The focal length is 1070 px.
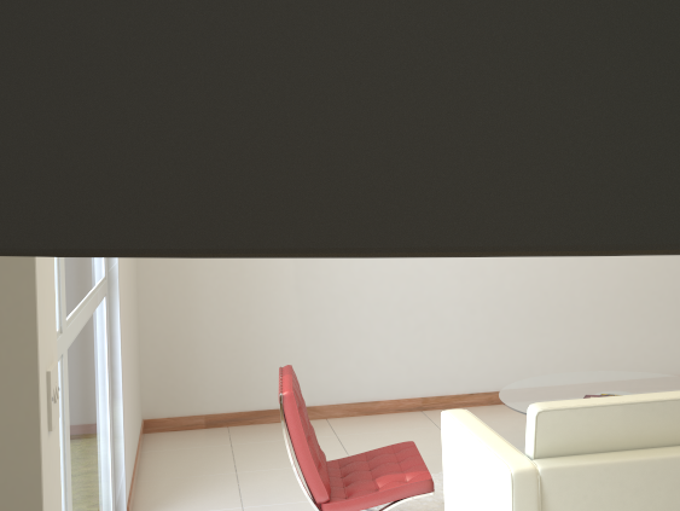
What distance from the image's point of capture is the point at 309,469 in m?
4.71

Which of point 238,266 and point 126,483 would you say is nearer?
point 126,483

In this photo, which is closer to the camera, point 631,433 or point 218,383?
point 631,433

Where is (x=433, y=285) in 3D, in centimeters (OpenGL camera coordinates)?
(69, -22, -791)

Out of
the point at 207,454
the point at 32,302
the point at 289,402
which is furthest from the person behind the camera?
the point at 207,454

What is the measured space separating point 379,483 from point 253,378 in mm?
3003

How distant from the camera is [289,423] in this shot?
469cm

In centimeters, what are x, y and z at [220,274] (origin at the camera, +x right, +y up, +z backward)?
(-85, -13, -768)

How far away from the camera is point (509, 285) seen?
7992 mm

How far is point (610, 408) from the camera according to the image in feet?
12.0

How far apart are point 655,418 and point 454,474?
94 centimetres

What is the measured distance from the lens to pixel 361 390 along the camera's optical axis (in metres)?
7.88

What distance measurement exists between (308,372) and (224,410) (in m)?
0.65

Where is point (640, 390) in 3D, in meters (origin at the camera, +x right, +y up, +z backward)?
(1.76, -0.79, -6.31)

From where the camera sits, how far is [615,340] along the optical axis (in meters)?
8.14

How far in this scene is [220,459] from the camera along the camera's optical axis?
6858mm

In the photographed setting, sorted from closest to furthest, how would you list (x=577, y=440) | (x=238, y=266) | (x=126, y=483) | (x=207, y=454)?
1. (x=577, y=440)
2. (x=126, y=483)
3. (x=207, y=454)
4. (x=238, y=266)

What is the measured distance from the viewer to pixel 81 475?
407 centimetres

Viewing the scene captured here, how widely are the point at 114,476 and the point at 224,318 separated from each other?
7.47 ft

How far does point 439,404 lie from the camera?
26.1 feet

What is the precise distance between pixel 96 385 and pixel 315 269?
3.16 meters

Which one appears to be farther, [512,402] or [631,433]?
[512,402]

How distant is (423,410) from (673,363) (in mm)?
1979
